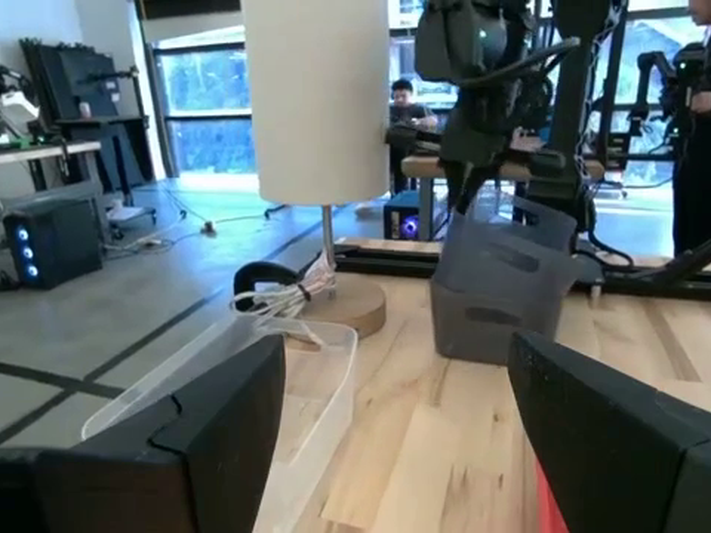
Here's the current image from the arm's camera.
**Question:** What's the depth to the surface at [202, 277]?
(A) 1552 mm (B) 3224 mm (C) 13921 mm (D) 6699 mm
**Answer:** B

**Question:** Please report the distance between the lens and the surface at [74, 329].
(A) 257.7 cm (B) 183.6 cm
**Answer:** A

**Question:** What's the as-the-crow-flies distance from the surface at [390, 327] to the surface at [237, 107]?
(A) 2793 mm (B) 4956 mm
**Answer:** B

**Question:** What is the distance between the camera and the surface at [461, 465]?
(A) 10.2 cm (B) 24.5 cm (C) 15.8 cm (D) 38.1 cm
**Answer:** D

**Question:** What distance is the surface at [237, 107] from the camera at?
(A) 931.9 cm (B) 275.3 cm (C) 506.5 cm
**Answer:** C

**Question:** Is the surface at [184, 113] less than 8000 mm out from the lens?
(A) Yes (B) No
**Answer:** A

